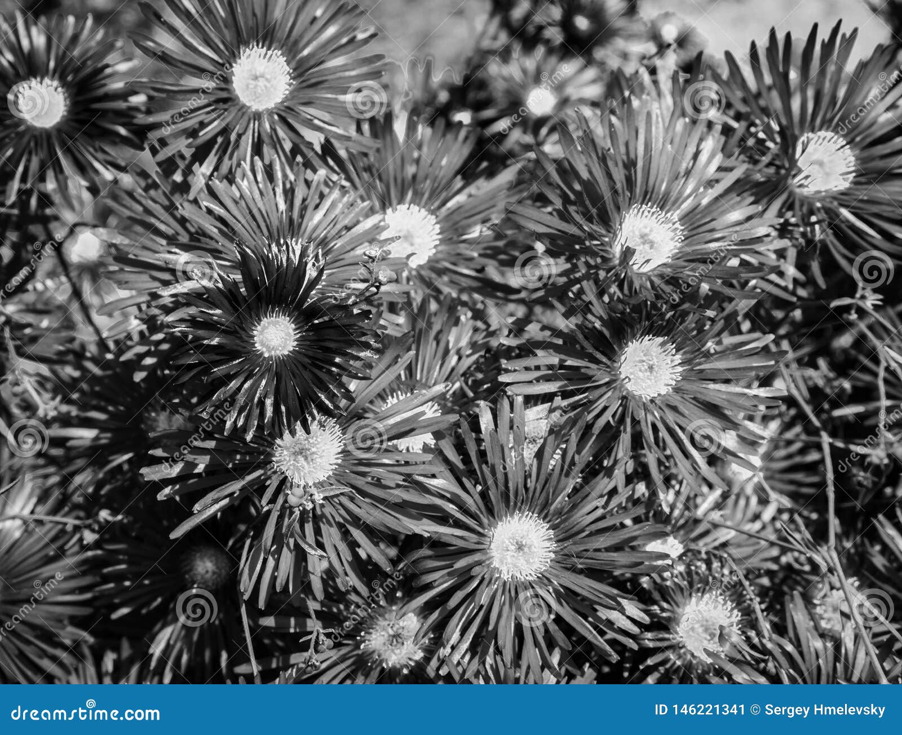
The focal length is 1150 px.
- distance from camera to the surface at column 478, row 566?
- 20.6 cm
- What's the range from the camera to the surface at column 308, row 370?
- 19.2 cm
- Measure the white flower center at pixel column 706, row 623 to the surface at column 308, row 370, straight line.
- 9.2 cm
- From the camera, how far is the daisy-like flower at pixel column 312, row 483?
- 20.3 cm
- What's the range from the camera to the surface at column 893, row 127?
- 23.4 cm
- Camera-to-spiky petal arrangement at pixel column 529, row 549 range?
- 20.8 cm
